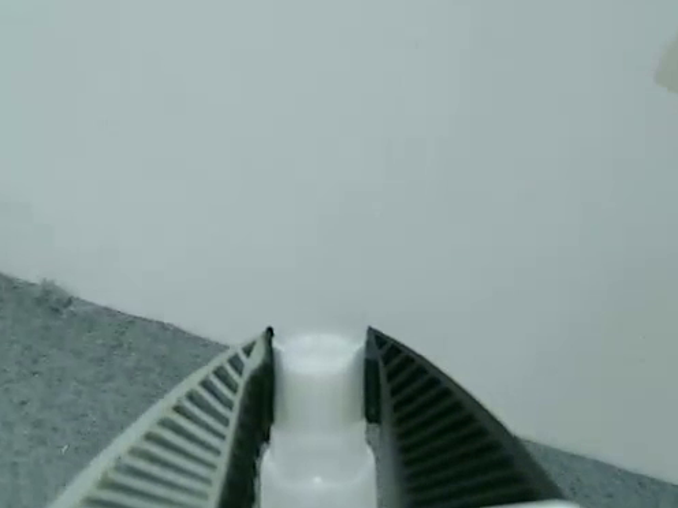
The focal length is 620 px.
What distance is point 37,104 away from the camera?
24.20 inches

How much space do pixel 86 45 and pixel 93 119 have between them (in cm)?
7.0

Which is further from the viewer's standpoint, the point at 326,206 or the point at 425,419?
the point at 326,206

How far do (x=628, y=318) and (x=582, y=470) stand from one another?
0.174 metres

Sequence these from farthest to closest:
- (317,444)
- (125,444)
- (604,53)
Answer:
1. (604,53)
2. (317,444)
3. (125,444)

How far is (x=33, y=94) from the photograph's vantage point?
0.611 m

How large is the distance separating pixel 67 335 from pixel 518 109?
462 millimetres

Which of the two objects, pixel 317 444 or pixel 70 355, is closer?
pixel 317 444

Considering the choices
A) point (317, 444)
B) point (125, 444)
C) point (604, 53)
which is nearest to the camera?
point (125, 444)

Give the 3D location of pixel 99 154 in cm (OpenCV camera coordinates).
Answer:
(-24.1, -10.0, 63.1)

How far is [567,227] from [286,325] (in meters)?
0.321

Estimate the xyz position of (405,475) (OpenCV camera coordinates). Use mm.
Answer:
(10, 32, 89)

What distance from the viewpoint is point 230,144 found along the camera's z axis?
61.6 cm

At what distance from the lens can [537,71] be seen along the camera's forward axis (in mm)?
560

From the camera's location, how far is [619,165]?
1.894 feet

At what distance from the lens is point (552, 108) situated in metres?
0.564

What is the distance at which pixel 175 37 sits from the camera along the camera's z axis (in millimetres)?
574

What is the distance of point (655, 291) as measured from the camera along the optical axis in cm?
63.6

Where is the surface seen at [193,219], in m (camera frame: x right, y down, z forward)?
(-0.153, -0.037, 0.656)

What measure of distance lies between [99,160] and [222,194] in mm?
126

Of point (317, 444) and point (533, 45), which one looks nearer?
point (317, 444)

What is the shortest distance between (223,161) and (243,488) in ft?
1.818

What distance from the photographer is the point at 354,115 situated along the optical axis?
0.589 meters
